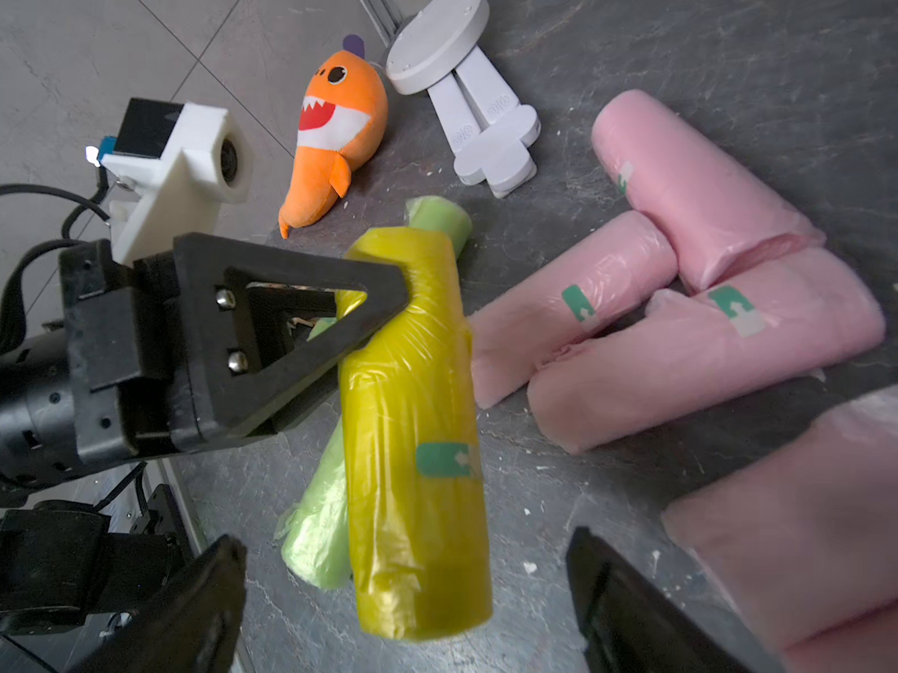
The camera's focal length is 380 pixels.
Q1. Suppose a depth-based mist overlay is applied to the picture. Which of the yellow roll @ (417, 514) or the pink roll @ (609, 272) would be hidden less by the mist?
A1. The yellow roll

Q2. From the viewpoint of someone facing the lens, which side is the teal sticker @ (443, 460) on when compared to the pink roll @ (609, 272), right or left?
A2. Right

Q3. If the arms must not cross, with one working from the image's left and the other from its right, which object goes to the left arm, the pink roll @ (609, 272) or the yellow roll @ (417, 514)?
A3. The yellow roll

